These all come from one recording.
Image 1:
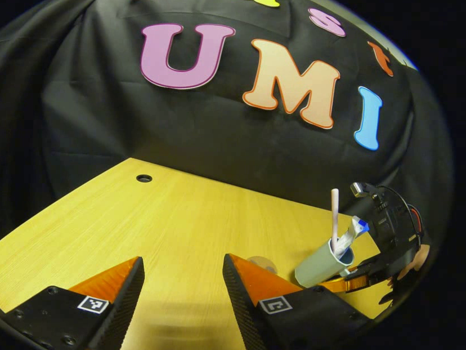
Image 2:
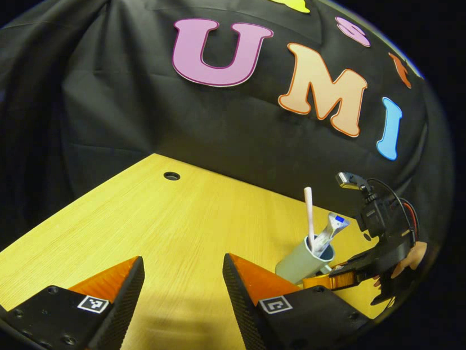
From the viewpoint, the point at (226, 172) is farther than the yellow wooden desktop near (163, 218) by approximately 294 millimetres.
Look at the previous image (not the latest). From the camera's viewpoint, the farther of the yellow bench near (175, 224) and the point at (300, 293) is the yellow bench near (175, 224).
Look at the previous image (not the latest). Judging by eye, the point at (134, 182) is 483 millimetres from the camera.
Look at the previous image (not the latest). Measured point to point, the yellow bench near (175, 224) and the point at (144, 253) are 122 millimetres apart.
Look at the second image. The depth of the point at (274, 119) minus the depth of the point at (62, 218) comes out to 336 millimetres.
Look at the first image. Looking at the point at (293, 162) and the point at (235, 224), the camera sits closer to the point at (235, 224).
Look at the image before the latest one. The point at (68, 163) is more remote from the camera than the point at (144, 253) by 190 millimetres.
